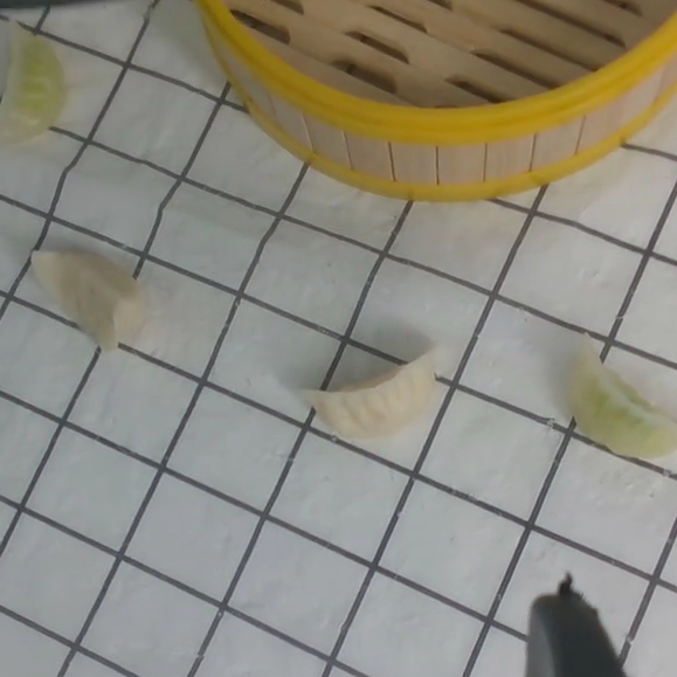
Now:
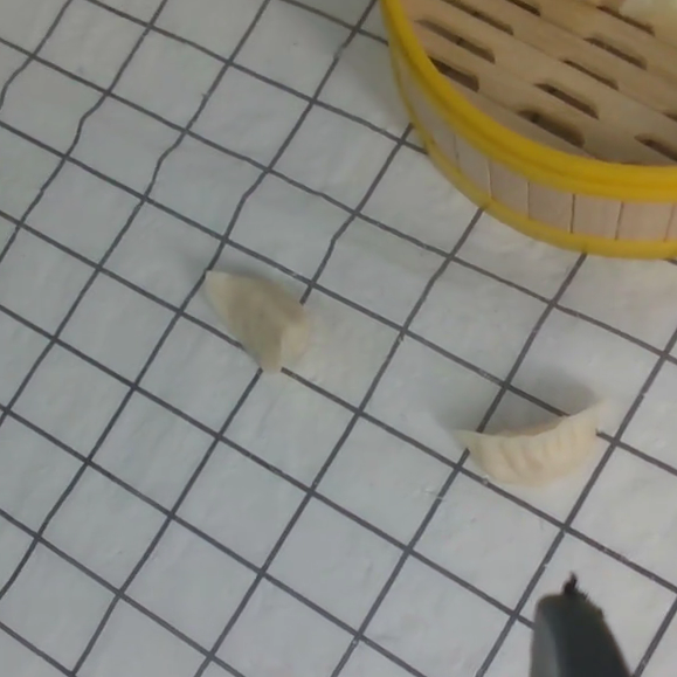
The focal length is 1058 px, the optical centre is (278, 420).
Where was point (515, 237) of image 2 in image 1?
[342, 190]
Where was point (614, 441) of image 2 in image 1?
[453, 384]
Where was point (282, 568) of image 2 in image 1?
[140, 549]
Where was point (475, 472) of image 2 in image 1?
[323, 430]
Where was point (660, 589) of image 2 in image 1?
[508, 524]
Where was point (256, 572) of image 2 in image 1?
[114, 555]
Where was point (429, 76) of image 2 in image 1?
[234, 33]
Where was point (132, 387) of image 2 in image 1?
out of view
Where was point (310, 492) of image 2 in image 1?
[161, 469]
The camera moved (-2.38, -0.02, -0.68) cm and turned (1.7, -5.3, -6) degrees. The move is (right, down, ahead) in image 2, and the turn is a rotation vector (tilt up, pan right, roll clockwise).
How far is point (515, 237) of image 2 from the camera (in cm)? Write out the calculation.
Match in image 1: (342, 190)
Lens distortion: small
Without the rotation = (342, 190) rotated by (-1.7, 5.3, 6) degrees = (463, 233)
Disparity in x = 463 - 515 = -52 px
Pixels from centre = 463 - 278 = 185 px
Depth = (focal length · move right - pixels from centre · move ahead) / disparity = (1058 · (-2.38) - 185 · (-0.68)) / (-52) = (-2518.04 - (-125.8)) / (-52) = -2392.24 / (-52) = 46.0 cm
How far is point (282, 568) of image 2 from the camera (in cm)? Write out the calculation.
Match in image 1: (140, 549)
Lens distortion: small
Without the rotation = (140, 549) rotated by (-1.7, 5.3, 6) degrees = (224, 570)
Disparity in x = 224 - 282 = -58 px
Pixels from centre = 224 - 278 = -54 px
Depth = (focal length · move right - pixels from centre · move ahead) / disparity = (1058 · (-2.38) - (-54) · (-0.68)) / (-58) = (-2518.04 - 36.72) / (-58) = -2554.76 / (-58) = 44.0 cm
